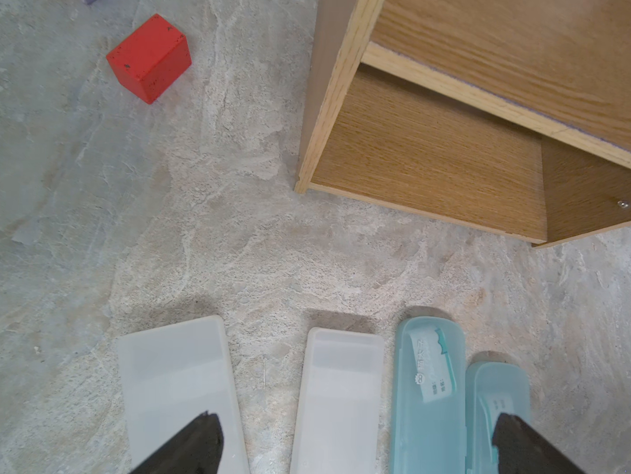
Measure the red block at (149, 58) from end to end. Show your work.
Actual size ≈ 6.3 cm
Edge pixels: (123, 85), (179, 30)
Size in pixels = √((179 − 123)² + (85 − 30)²) = 78 px
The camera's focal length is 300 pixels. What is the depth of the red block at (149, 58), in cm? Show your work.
Depth = focal length × actual size / size in pixels = 300 × 6.3 / 78 = 24.2 cm
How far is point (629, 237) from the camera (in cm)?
45.4
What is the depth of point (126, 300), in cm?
22.8
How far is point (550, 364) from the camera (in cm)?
35.9
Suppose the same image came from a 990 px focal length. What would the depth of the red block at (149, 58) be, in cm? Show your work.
Depth = focal length × actual size / size in pixels = 990 × 6.3 / 78 = 80.0 cm
